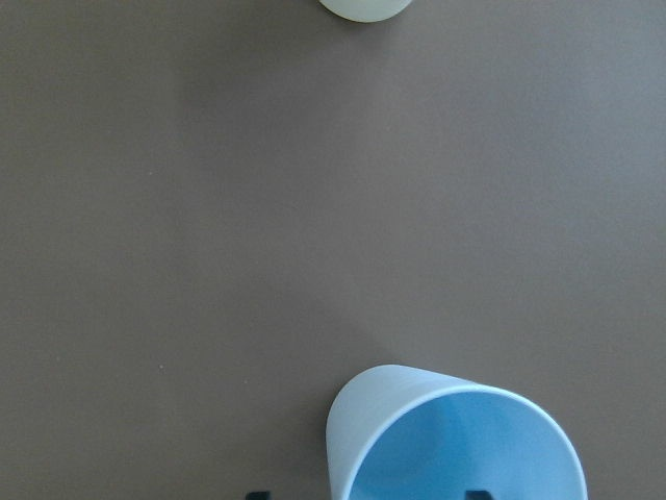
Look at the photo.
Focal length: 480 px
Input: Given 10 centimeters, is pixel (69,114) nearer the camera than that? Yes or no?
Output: no
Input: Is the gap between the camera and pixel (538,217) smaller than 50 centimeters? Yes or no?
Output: yes
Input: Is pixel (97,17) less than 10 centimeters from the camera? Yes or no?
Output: no
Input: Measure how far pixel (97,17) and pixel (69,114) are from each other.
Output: approximately 4.4 centimeters
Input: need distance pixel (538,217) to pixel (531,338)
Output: approximately 6.0 centimeters
